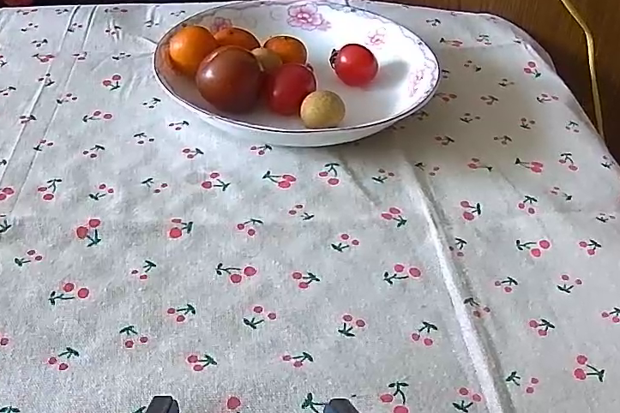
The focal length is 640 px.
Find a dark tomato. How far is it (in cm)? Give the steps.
Position in the image: (231, 77)
Endpoints: (207, 58), (255, 105)
Span in the image = √((255 − 207)² + (105 − 58)²) = 67 px
True span ≈ 4.0 cm
Depth = focal length × true span / span in the image = 640 × 4.0 / 67 = 38.2 cm
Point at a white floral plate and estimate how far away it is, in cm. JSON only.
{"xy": [409, 58], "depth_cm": 40.7}
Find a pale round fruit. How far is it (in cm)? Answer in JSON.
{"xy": [323, 110], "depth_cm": 36.0}
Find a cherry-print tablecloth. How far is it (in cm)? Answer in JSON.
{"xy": [250, 255], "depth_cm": 31.2}
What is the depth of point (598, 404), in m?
0.241
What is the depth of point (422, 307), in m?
0.288
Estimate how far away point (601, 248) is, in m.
0.308
